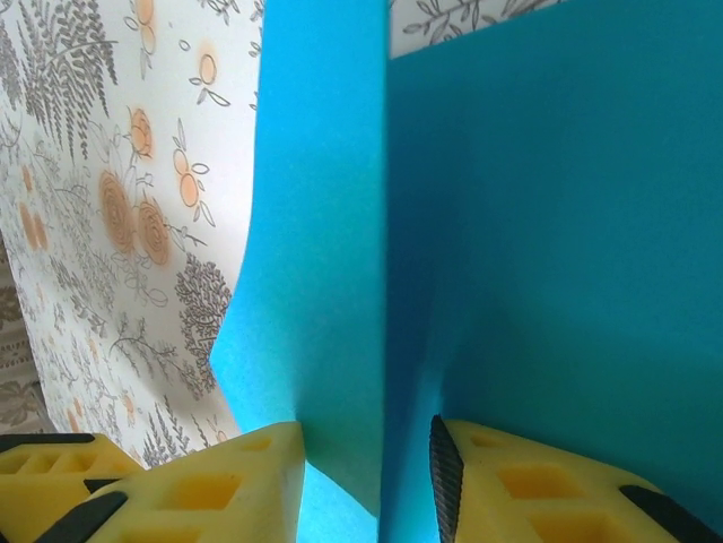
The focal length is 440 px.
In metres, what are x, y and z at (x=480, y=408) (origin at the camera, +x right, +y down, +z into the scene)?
(0.023, 0.028, 0.088)

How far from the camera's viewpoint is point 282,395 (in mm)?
110

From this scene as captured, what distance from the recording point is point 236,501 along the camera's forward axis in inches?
2.36

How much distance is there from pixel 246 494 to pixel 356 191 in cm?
5.7

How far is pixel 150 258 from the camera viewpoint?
19.1 cm

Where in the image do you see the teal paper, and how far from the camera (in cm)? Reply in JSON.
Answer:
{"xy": [542, 226], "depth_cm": 7.2}

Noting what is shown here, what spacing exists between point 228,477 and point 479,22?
8.3 centimetres

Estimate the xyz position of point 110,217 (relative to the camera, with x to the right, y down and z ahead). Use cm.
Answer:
(-12.5, -2.6, 21.5)

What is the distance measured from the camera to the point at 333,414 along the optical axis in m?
0.10

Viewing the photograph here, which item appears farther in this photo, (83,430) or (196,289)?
(83,430)

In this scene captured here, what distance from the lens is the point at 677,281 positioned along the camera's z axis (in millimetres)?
61

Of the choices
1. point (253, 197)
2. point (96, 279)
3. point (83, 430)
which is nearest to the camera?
point (253, 197)

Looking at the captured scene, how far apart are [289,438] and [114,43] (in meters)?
0.17

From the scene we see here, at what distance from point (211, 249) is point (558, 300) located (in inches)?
4.56

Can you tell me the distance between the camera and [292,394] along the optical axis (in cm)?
10.7

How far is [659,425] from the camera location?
0.218ft

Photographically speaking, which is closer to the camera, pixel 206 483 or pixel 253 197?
pixel 206 483

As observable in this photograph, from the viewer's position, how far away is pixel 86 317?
29.5 cm
